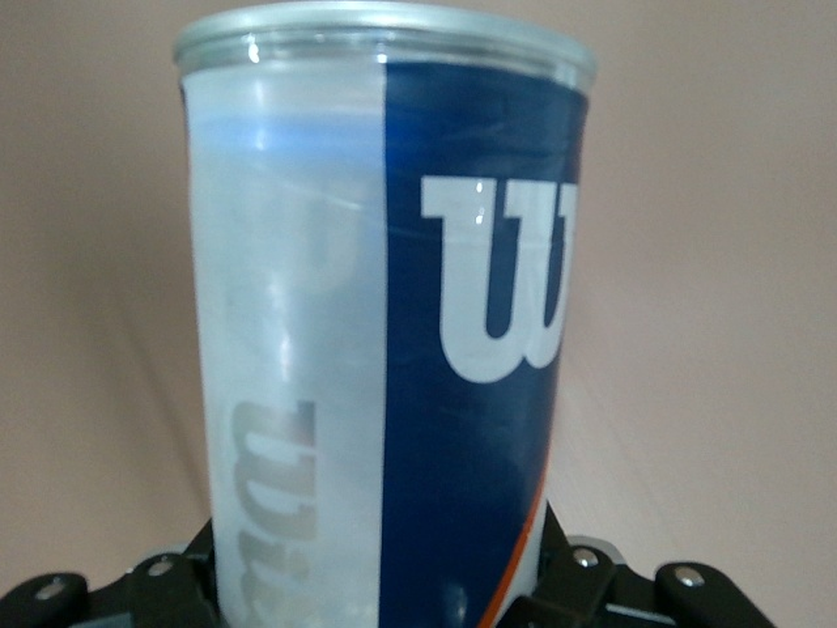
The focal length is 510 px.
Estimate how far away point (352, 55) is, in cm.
7.5
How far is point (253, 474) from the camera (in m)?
0.092
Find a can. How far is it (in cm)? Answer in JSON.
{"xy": [385, 149], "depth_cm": 7.8}
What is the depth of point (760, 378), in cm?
21.1
